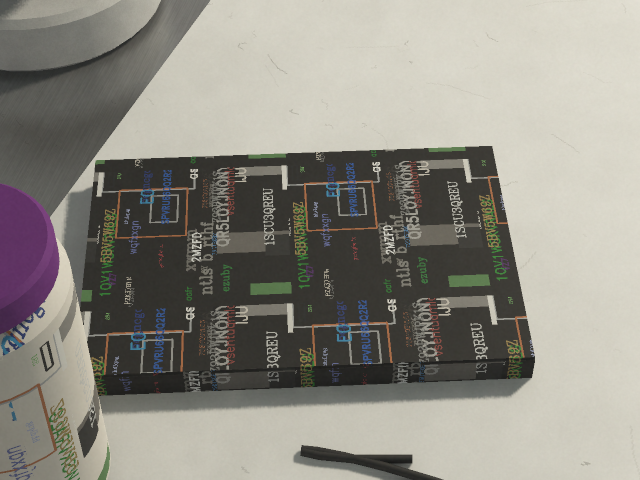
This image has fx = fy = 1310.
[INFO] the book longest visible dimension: 7.7 inches
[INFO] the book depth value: 23.2 inches
